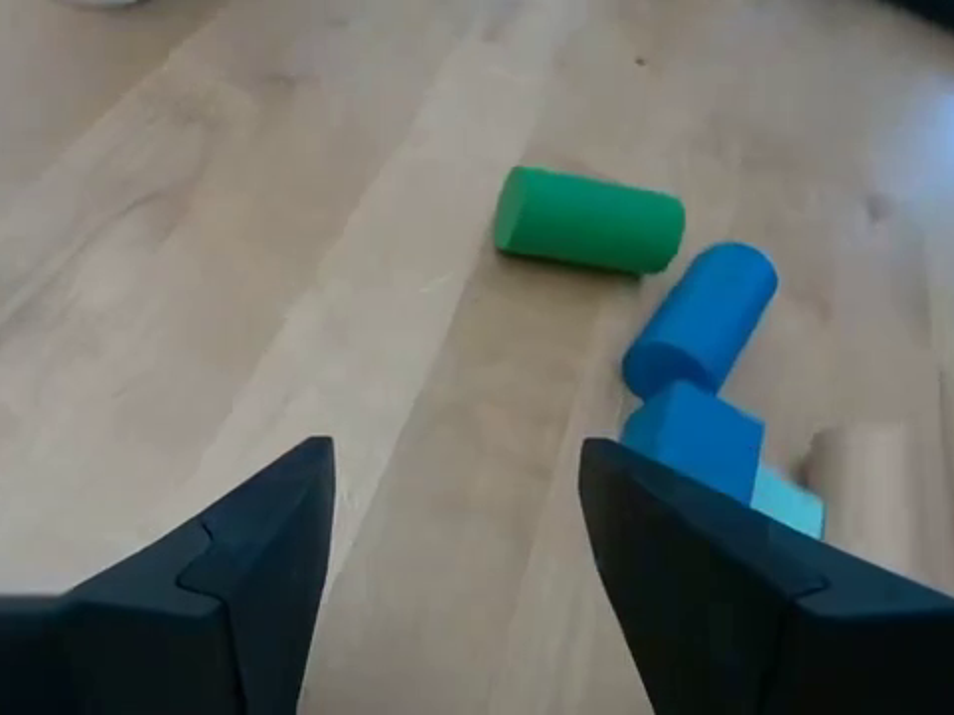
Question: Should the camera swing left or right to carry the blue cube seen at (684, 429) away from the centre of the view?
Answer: Left.

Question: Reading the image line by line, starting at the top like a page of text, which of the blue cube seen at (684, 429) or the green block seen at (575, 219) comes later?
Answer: The blue cube.

